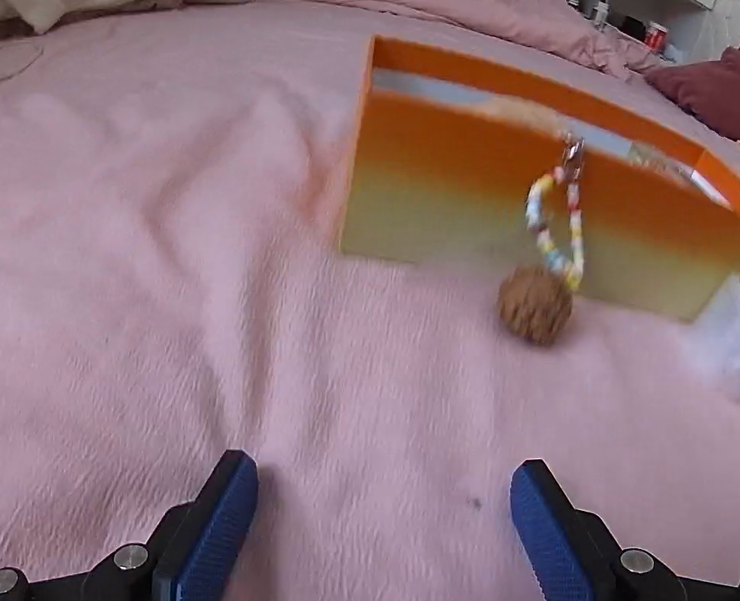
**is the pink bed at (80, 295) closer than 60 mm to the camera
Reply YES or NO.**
NO

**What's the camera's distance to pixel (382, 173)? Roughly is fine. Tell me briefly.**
156 mm or so.

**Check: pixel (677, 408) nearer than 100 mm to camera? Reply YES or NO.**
NO

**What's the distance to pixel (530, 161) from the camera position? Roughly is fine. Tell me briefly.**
Roughly 148 mm.

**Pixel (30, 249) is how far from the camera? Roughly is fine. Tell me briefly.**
Estimated at 144 mm.

